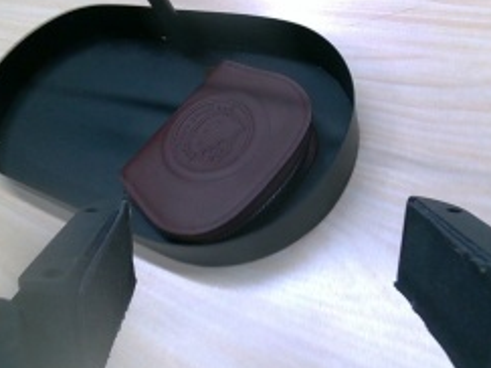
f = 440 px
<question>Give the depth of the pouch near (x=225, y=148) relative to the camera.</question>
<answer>0.232 meters</answer>
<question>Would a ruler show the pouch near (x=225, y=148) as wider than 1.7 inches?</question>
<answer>Yep</answer>
